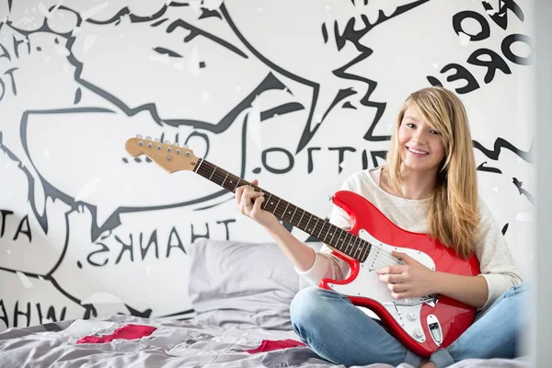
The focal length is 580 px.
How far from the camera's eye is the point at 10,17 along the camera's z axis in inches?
104

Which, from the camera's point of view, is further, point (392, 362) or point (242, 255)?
point (242, 255)

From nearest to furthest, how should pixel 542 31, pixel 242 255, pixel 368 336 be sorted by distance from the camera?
pixel 542 31 < pixel 368 336 < pixel 242 255

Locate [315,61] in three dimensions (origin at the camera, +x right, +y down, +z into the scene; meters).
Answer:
(0.16, -0.50, 2.35)

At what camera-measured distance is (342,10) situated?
2328 mm

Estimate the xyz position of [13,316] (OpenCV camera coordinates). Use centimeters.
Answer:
(-118, 59, 259)

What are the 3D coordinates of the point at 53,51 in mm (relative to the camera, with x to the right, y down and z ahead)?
(-993, -590, 2586)

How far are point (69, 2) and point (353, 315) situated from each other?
2.00 m

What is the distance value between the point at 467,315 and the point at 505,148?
95 centimetres

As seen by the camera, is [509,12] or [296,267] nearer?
[296,267]

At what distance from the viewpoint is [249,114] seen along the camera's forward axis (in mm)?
2396

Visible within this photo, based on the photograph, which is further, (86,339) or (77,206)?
(77,206)

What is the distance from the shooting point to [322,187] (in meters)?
2.32

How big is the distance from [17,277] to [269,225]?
5.36 ft

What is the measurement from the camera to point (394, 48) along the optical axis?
2.29 metres

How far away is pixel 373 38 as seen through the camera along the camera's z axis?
2305 millimetres

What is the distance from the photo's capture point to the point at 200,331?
1864mm

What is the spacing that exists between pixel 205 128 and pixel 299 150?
411mm

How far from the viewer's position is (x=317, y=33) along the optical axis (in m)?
2.35

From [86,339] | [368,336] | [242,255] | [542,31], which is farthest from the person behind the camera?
[242,255]

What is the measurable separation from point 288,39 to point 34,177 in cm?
128

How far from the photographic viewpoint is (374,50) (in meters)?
2.30

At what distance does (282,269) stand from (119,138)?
967 mm
